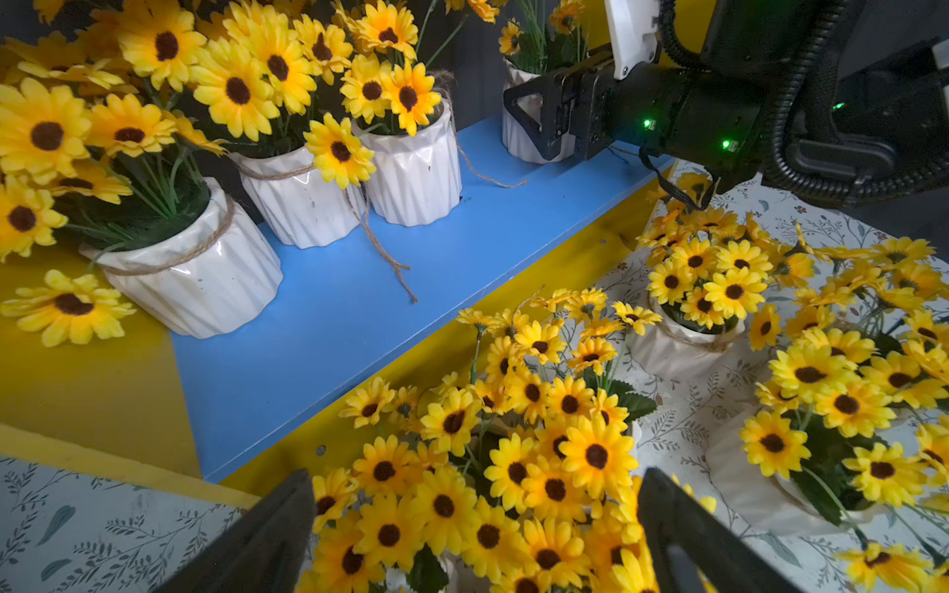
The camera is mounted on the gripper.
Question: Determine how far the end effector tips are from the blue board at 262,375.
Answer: From the end effector fingertips to the blue board at 262,375 it is 0.204 metres.

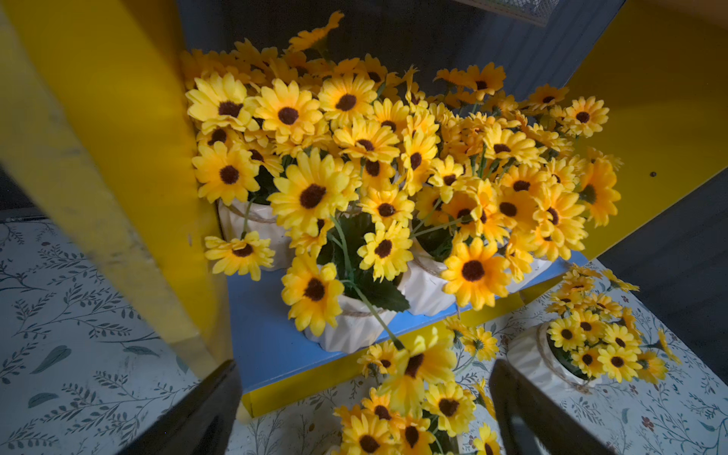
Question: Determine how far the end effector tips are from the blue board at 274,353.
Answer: From the end effector fingertips to the blue board at 274,353 it is 0.146 metres.

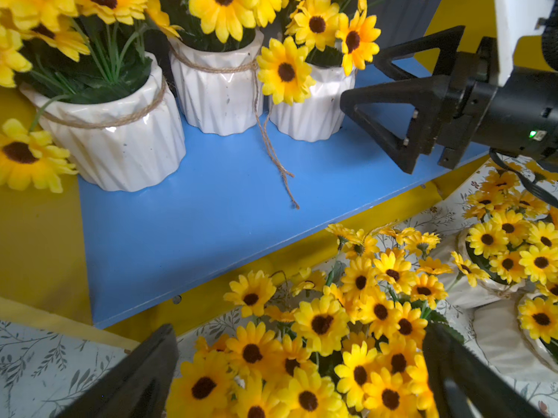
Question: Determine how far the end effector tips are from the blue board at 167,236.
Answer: From the end effector fingertips to the blue board at 167,236 it is 0.153 metres.

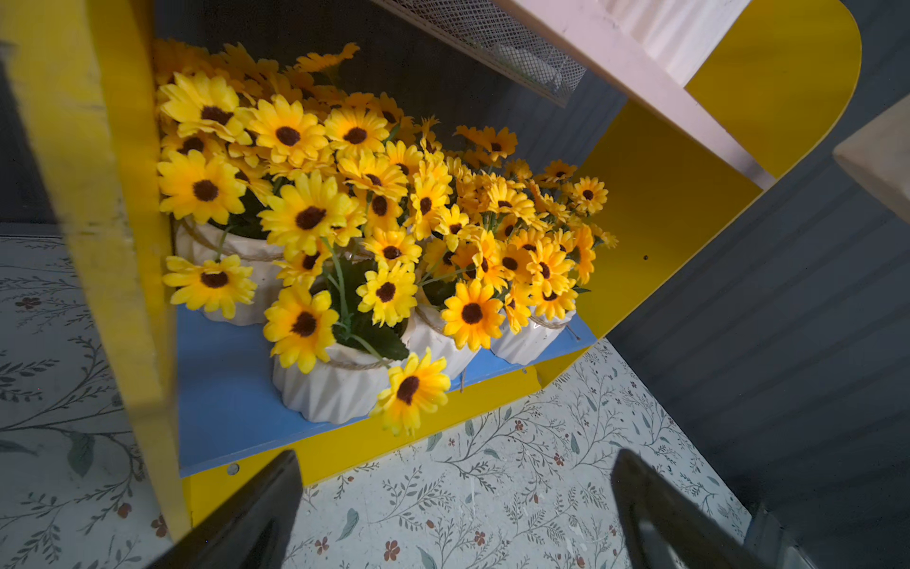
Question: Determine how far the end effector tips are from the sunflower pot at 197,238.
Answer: From the end effector fingertips to the sunflower pot at 197,238 it is 0.213 metres.

